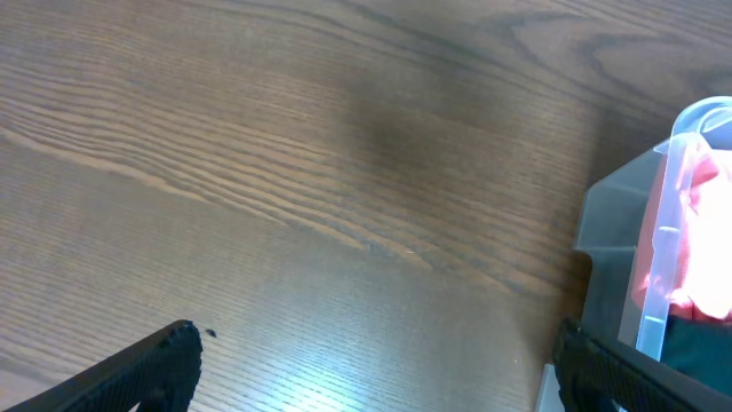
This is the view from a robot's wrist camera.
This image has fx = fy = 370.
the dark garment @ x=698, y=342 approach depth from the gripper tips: 0.07 m
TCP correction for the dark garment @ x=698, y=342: right: 0.17 m; down: 0.08 m
